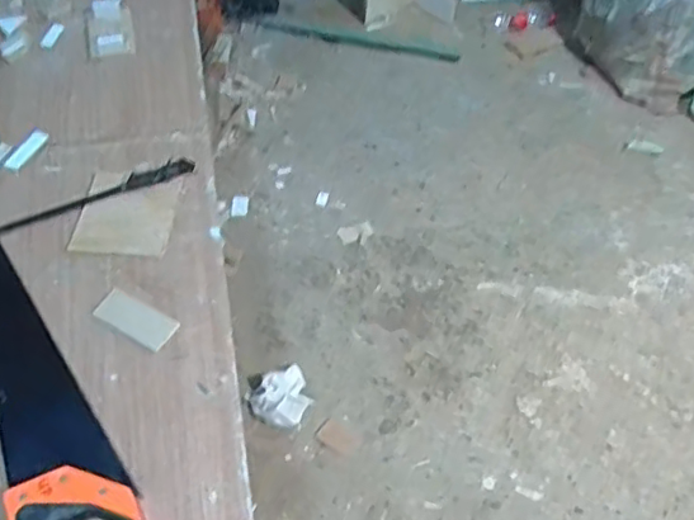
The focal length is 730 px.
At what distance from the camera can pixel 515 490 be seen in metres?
1.512

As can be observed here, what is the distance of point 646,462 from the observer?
1560 millimetres

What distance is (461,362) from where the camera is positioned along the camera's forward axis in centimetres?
169.2

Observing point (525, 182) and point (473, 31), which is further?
point (473, 31)

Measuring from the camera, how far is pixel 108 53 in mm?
1113

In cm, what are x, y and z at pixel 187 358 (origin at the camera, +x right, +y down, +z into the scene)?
(-17.7, 10.9, 80.1)

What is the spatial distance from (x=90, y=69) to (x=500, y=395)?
1091mm

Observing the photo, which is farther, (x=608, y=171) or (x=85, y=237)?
(x=608, y=171)

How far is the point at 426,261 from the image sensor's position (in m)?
1.850

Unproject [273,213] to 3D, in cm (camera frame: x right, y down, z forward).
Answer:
(-19.5, -12.2, 192.7)

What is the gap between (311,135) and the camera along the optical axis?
2157 mm

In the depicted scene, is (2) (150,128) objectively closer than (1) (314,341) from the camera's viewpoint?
Yes

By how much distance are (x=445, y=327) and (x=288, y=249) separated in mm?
437

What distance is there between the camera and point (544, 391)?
1661 mm

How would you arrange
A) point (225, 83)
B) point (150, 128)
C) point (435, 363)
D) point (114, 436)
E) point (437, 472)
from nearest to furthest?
point (114, 436) → point (150, 128) → point (437, 472) → point (435, 363) → point (225, 83)

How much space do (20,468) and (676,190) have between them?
1.893m

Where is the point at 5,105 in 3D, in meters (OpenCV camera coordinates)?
(-0.495, -0.224, 1.035)

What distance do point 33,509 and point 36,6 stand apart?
84.9cm

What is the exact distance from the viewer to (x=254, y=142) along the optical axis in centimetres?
210.6

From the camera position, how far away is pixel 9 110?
1028mm

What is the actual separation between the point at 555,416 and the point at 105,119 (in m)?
1.132

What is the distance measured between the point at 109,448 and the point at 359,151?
1506 mm

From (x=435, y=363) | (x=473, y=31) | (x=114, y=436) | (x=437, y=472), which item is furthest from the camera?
(x=473, y=31)
